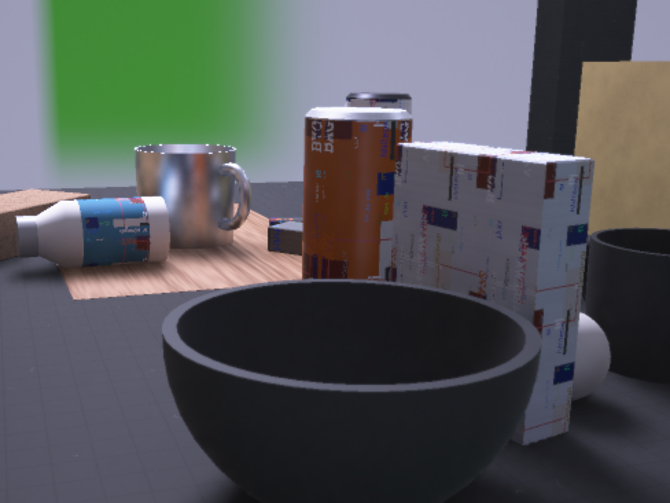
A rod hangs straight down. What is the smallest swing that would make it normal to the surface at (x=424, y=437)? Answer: ~81°
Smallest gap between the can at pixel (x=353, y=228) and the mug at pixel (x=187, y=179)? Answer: ~135 mm
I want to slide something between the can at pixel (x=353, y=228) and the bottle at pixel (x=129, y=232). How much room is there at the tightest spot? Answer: ~124 mm
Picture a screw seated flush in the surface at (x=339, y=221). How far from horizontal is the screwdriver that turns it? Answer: ~0°
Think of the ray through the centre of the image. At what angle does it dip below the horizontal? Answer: ~12°
